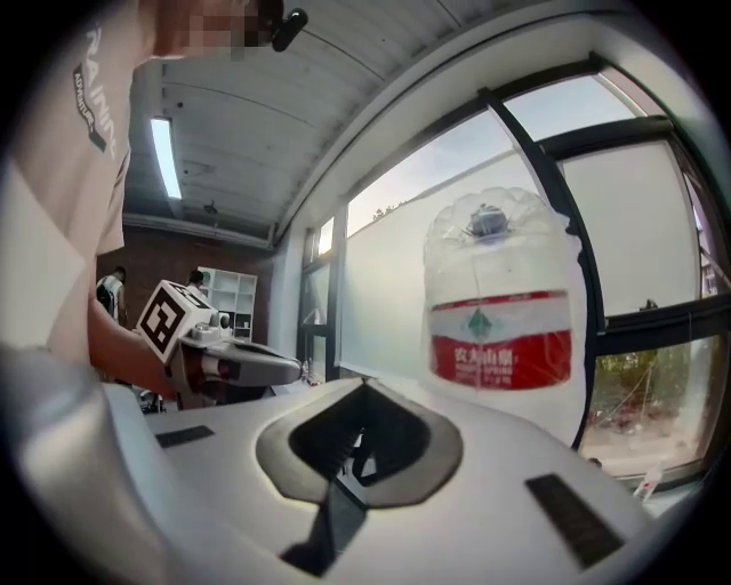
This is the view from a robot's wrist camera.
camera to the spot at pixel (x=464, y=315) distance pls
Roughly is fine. approx. 7 in
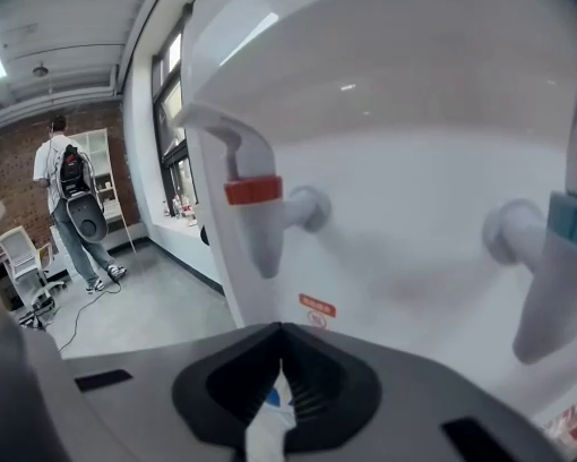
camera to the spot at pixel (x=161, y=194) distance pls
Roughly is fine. approx. 70 in
